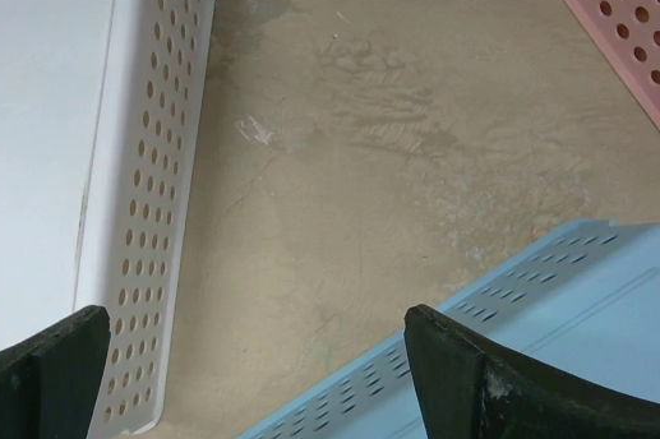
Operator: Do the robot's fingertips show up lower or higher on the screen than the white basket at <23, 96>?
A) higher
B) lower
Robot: B
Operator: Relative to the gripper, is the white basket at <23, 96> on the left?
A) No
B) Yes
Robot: B
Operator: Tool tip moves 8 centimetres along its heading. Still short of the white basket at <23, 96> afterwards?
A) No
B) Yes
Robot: B
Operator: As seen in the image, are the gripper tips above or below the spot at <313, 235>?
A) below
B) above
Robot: A
